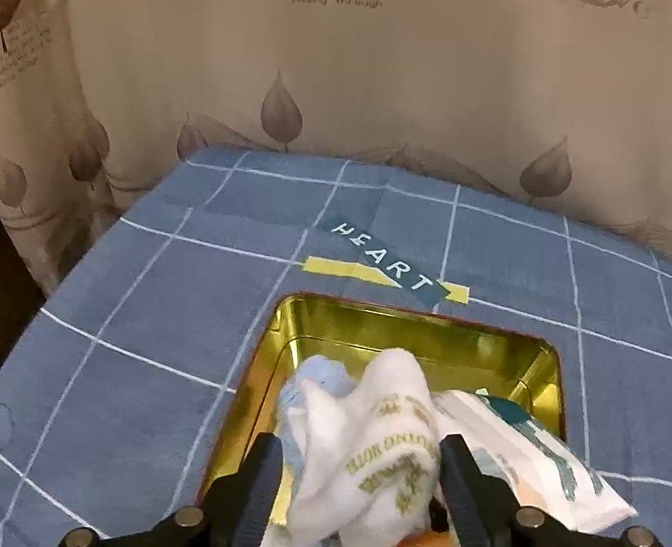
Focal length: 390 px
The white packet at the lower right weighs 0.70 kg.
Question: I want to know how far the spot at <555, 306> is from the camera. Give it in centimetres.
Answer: 29.2 centimeters

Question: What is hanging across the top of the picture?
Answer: A beige curtain

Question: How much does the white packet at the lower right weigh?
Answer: 0.70 kg

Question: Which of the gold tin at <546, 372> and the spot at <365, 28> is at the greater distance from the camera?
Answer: The spot at <365, 28>

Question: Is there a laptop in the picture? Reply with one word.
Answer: No

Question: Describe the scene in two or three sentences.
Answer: A metallic gold container holding a white cloth item, something light blue and a white packet sits on a blue surface with a white grid pattern. Two dark gripper fingers reach in from the bottom edge around the white cloth item. Behind it hangs a beige curtain printed with brown leaf shapes.

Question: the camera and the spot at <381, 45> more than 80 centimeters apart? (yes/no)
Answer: No

